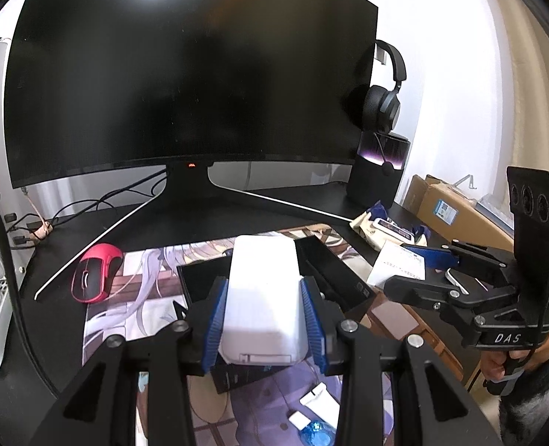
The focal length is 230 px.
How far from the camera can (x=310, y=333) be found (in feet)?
0.297

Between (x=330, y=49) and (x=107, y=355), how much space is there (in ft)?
1.387

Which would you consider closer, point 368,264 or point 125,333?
point 125,333

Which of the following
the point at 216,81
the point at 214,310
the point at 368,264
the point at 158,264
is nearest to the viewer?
the point at 214,310

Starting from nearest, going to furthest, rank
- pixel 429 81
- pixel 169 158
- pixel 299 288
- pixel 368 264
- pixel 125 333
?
pixel 299 288 < pixel 125 333 < pixel 169 158 < pixel 368 264 < pixel 429 81

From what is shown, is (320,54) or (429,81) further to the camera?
(429,81)

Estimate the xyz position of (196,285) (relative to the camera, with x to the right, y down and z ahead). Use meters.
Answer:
(-0.086, 0.070, 0.234)

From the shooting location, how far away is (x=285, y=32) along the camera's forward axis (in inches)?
9.43

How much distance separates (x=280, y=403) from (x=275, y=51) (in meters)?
0.420

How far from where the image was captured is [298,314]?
106mm

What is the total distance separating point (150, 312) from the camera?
0.233 meters

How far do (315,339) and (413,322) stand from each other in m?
0.275

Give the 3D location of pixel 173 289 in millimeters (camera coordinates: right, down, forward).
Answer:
(-133, 88, 270)

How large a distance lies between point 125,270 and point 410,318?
1.389ft

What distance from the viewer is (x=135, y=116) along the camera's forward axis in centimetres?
22.1

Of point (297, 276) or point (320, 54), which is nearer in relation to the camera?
point (297, 276)

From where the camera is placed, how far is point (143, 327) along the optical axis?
0.212 meters

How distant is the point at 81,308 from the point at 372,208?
1.766ft

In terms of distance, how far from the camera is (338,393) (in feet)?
0.583

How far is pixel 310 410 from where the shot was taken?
16.2 centimetres

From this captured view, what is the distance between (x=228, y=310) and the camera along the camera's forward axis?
103 millimetres

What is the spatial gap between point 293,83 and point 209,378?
386mm

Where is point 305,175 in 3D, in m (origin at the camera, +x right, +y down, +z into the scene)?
(0.090, -0.136, 0.640)
